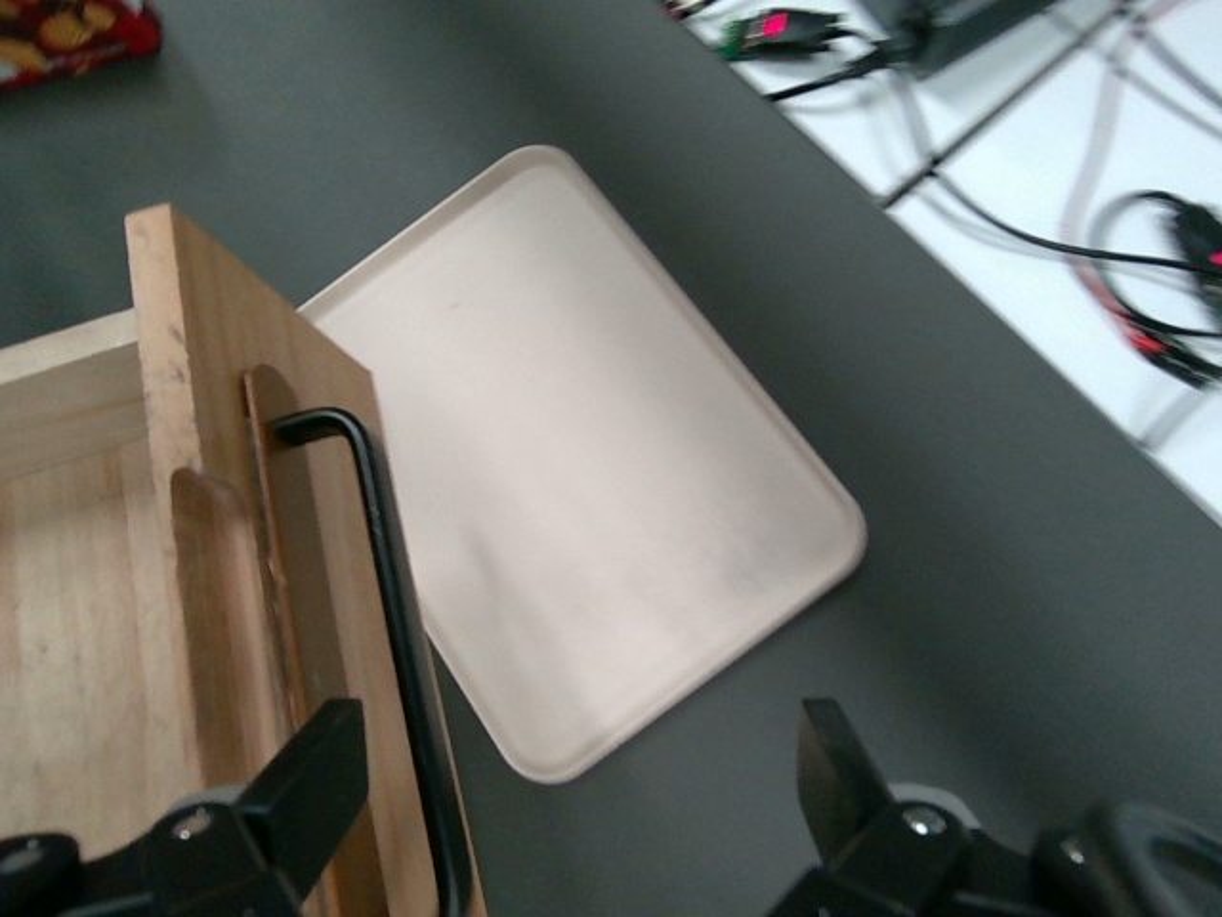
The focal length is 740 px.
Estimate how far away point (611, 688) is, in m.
0.469
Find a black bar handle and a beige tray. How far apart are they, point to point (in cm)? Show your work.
Black bar handle: at (312, 425), depth ≈ 21.7 cm
Beige tray: at (621, 516), depth ≈ 48.9 cm
Gap across the image ≈ 10.4 cm
Depth gap = 48.9 - 21.7 = 27.2 cm
Straight-line distance = √(gap across the image² + depth gap²) = √(10.4² + 27.2²) = 29.1 cm
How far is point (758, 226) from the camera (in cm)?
51.4
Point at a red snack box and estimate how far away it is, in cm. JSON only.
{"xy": [48, 37], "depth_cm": 59.1}
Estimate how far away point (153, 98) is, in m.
0.608
